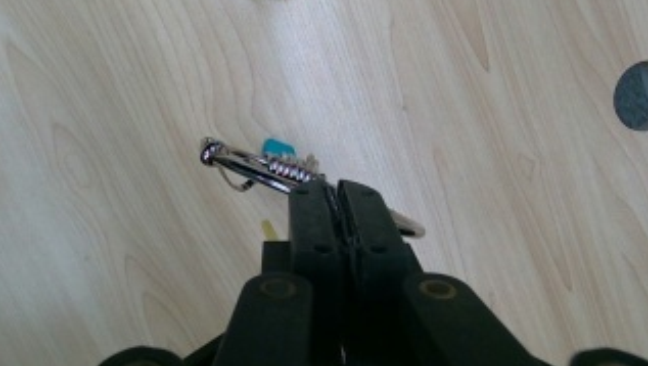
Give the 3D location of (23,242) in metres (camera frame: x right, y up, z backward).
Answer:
(-0.196, -0.039, -0.275)

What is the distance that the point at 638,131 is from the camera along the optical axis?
1.111 feet

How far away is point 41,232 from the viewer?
27.6 centimetres

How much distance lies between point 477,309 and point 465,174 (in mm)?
265

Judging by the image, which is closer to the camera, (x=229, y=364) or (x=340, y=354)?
(x=229, y=364)

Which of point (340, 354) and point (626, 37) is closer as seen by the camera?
point (340, 354)

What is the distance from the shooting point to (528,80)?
31.9cm

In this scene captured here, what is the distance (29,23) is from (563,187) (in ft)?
1.23

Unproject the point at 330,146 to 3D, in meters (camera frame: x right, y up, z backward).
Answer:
(0.004, 0.025, -0.301)

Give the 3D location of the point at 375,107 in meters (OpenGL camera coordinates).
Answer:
(0.034, 0.051, -0.303)

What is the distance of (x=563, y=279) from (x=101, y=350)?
33.9 cm

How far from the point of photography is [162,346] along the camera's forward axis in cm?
29.9

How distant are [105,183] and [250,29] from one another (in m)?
0.14

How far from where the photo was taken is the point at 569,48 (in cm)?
32.0

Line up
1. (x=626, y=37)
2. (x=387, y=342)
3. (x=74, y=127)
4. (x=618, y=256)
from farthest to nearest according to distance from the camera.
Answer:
(x=618, y=256) > (x=626, y=37) > (x=74, y=127) > (x=387, y=342)

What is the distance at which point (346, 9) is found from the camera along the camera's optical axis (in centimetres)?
29.1

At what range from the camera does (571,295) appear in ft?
1.14

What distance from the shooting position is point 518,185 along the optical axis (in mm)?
328

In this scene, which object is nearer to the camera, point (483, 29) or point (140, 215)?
point (140, 215)

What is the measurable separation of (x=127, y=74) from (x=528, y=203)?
0.29 meters

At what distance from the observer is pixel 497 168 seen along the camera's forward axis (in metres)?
0.32

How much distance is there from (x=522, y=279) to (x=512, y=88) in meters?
0.14

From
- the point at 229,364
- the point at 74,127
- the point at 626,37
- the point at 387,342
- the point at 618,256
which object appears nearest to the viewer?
the point at 229,364
